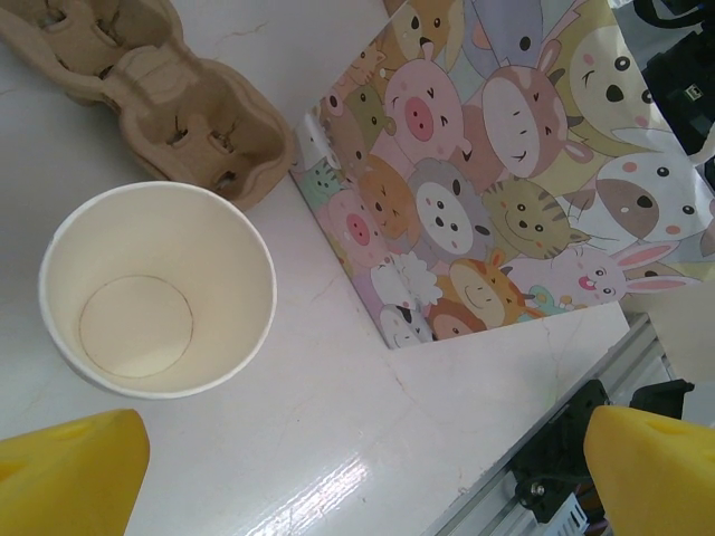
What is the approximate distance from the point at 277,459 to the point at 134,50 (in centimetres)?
29.8

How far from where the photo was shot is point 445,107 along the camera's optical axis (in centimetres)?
24.1

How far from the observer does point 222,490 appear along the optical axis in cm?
29.1

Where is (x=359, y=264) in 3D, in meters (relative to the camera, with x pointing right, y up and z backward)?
(0.001, 0.003, -0.374)

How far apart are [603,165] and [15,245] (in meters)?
0.329

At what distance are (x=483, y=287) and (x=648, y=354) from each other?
53.1 cm

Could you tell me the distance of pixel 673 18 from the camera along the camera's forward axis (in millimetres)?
214

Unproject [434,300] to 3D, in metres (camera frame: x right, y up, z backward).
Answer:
(0.056, -0.025, -0.325)

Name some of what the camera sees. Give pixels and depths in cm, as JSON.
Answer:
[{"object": "table", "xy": [335, 424], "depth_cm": 34.8}, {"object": "lidless cup", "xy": [156, 290], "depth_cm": 26.7}]

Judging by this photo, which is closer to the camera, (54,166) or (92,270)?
(92,270)

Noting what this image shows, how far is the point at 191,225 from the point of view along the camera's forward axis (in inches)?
8.19

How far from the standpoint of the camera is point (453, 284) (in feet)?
0.989

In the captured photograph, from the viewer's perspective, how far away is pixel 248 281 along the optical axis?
21.1 cm

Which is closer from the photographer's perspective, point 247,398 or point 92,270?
point 92,270

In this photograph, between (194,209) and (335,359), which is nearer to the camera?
(194,209)

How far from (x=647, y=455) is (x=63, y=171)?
343 millimetres

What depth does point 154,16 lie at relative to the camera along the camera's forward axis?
12.05 inches

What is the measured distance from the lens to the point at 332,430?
0.346 metres
